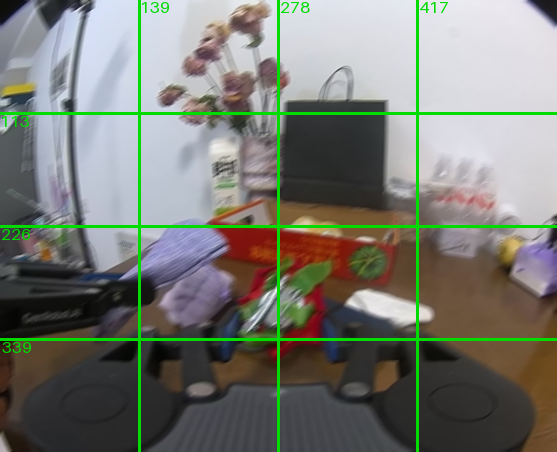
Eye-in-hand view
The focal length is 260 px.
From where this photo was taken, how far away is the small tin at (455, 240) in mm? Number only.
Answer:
487
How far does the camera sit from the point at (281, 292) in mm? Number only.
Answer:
135
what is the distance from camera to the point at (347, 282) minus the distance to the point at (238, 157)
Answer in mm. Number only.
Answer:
-272
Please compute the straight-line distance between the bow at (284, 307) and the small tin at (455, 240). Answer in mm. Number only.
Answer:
530
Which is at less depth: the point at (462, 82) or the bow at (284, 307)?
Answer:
bow at (284, 307)
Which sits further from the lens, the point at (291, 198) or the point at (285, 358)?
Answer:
point at (291, 198)
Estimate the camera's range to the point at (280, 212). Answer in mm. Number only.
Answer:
663
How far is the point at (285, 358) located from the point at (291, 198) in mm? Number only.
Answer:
462
